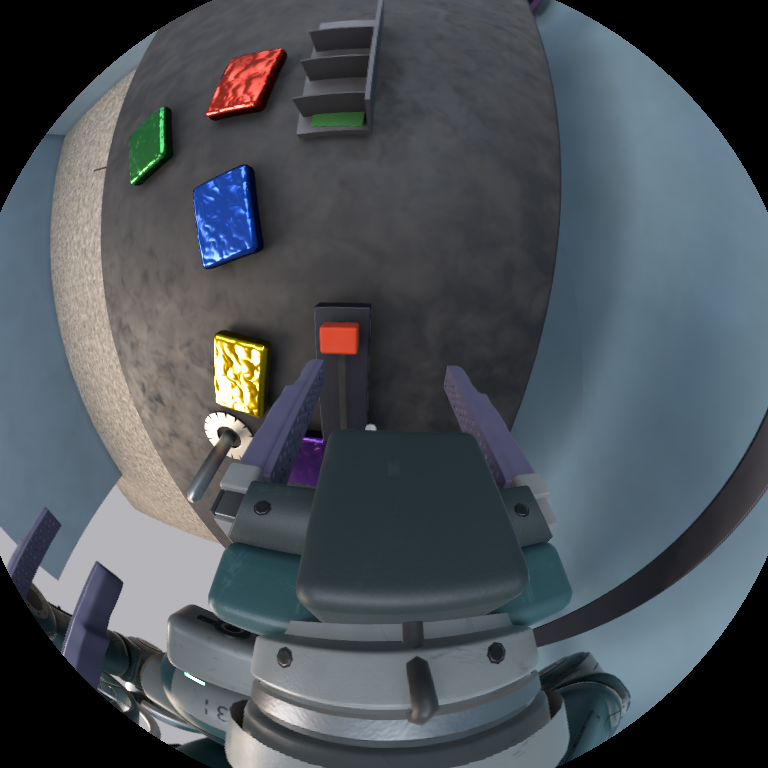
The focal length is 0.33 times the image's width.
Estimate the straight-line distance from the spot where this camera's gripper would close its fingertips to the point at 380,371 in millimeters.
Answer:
143

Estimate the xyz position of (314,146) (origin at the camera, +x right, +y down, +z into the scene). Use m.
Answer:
(-0.075, -0.256, 0.181)

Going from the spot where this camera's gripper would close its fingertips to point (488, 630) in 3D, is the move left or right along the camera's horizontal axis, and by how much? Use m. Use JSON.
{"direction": "right", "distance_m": 0.016}

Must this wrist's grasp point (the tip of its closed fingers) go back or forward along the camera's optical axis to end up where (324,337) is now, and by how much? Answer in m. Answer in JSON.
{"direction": "forward", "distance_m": 0.071}

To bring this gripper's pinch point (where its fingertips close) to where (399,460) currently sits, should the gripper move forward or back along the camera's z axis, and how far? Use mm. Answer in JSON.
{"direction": "back", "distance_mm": 125}

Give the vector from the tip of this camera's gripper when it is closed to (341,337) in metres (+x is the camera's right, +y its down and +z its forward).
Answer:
(-0.042, -0.038, 0.072)

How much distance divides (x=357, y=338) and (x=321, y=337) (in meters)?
0.04

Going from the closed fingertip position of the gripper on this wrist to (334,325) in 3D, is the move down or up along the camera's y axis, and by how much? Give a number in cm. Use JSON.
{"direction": "up", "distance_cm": 5.0}

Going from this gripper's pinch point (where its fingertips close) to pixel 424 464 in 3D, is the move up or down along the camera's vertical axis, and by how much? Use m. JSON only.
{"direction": "down", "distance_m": 0.021}

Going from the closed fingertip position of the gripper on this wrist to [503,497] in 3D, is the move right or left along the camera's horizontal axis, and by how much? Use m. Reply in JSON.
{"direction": "right", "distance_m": 0.032}

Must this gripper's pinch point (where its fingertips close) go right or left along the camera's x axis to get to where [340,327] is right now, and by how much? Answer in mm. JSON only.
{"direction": "left", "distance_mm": 43}

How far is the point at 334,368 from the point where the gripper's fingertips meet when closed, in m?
0.13

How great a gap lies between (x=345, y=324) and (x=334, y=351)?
0.03m

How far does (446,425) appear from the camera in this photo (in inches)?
13.90

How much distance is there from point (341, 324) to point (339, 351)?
2.7 cm

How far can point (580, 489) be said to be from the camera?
1.671ft

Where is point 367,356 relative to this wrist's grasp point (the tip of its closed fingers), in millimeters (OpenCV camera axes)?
(-19, -23, 106)

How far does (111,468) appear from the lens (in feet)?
4.90

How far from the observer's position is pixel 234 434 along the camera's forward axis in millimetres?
358

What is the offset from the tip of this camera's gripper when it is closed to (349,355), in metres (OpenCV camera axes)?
(-0.039, -0.024, 0.106)
